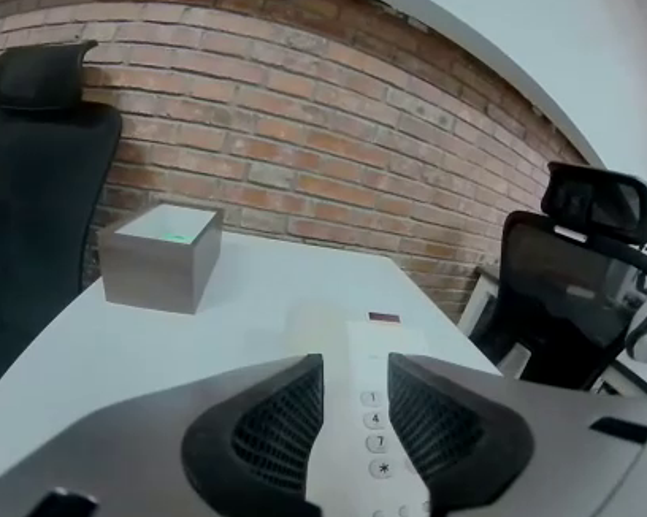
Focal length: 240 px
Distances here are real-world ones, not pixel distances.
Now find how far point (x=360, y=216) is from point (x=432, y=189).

252 mm.

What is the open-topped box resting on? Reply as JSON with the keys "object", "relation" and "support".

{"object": "open-topped box", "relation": "on", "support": "white table"}

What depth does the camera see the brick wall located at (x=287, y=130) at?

547 mm.

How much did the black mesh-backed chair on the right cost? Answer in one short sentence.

The photo can't tell me the chair's price.

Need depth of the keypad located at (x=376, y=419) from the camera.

173 mm.

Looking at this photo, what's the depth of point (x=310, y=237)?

673 mm.

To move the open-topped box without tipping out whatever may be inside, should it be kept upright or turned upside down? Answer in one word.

Upright

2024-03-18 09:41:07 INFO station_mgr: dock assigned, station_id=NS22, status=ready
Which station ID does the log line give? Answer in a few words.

Station ID NS22

